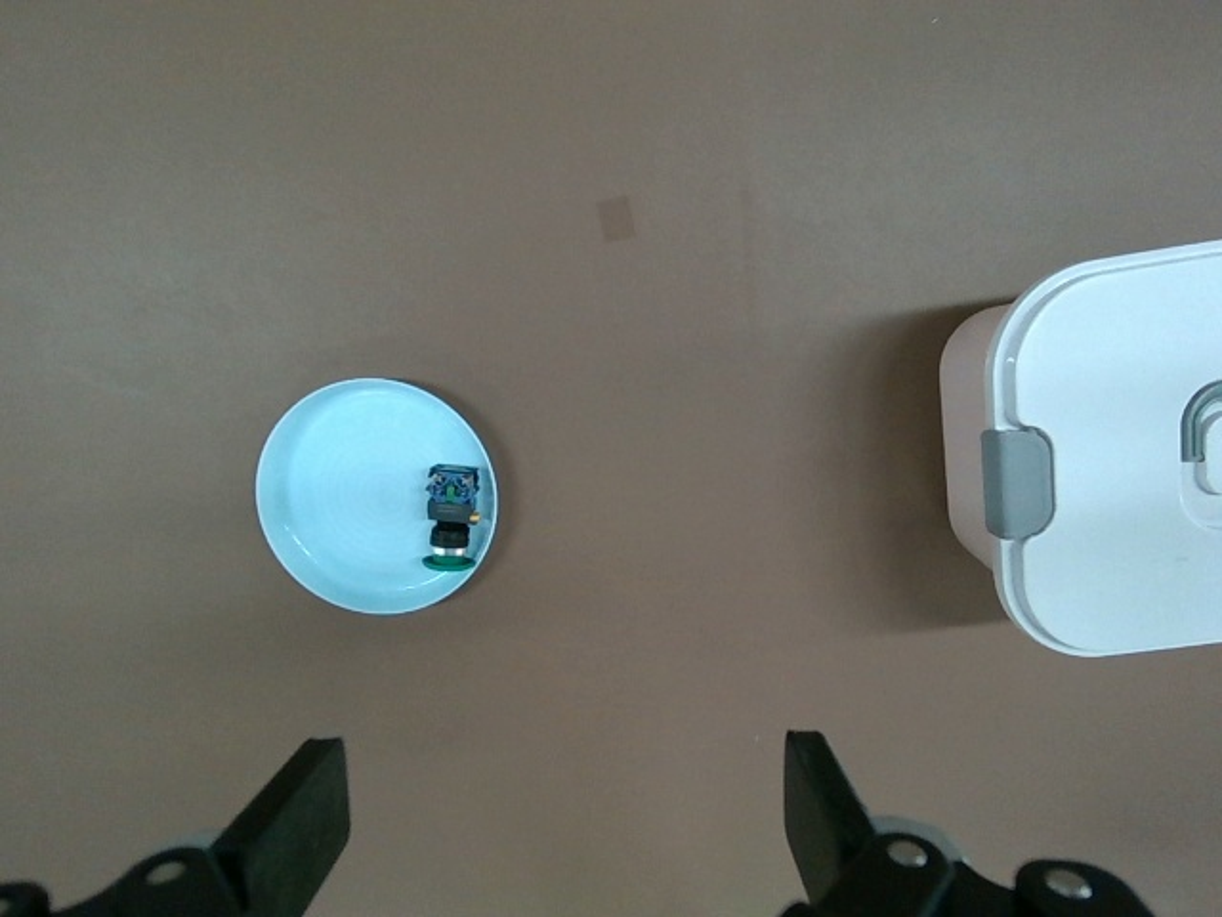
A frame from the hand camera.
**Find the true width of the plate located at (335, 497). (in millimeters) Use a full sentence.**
The real-world width of the plate located at (335, 497) is close to 185 millimeters.

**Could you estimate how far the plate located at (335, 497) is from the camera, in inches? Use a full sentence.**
In this image, the depth of the plate located at (335, 497) is roughly 22.8 inches.

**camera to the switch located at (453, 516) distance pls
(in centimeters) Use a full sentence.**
The camera is separated from the switch located at (453, 516) by 55.2 centimeters.

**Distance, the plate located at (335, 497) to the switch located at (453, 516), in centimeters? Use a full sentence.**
Going straight from the plate located at (335, 497) to the switch located at (453, 516) covers 10.4 centimeters.

